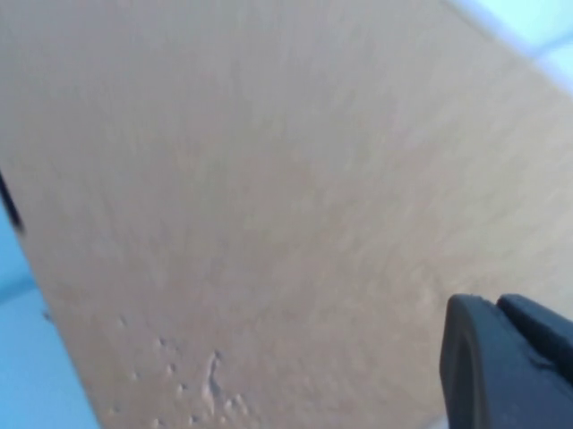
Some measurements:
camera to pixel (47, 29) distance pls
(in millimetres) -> 307 millimetres
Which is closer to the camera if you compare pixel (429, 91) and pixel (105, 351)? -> pixel (105, 351)
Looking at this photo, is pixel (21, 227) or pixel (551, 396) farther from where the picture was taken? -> pixel (21, 227)
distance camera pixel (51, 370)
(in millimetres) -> 457 millimetres
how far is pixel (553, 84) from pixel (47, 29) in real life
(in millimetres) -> 280 millimetres
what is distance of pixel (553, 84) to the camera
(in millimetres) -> 298 millimetres
